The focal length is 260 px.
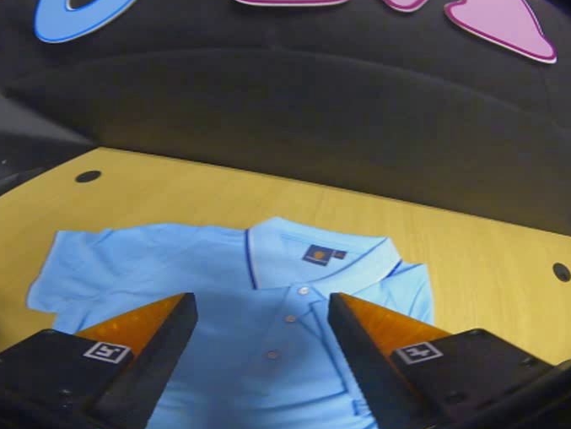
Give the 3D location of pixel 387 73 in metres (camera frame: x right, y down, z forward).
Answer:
(0.123, -0.181, 0.229)

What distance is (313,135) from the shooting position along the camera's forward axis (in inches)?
13.58

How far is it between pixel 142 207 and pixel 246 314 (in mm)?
260

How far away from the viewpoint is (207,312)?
22.0cm

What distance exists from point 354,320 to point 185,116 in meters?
0.408

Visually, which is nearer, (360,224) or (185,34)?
(185,34)

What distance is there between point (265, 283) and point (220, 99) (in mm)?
287

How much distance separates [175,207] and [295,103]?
0.810ft

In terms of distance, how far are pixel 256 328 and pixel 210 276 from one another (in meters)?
0.084

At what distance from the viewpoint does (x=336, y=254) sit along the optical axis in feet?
1.015

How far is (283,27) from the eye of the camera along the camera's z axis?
211mm

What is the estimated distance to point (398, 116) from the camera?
0.902 ft

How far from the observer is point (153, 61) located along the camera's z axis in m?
0.276

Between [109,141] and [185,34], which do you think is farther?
[109,141]

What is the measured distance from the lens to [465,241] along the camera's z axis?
362mm

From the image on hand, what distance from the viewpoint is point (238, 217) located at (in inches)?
14.42

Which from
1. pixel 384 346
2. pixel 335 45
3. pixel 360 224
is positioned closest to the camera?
pixel 384 346

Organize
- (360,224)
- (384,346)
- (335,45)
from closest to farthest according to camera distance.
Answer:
(384,346) → (335,45) → (360,224)

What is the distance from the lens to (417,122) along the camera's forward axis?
0.271m

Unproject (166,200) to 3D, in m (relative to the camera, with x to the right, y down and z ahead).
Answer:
(-0.190, -0.025, 0.379)

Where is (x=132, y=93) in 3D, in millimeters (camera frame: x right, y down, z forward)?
(-268, -247, 342)

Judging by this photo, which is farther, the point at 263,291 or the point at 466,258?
the point at 466,258

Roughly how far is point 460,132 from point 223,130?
1.181ft
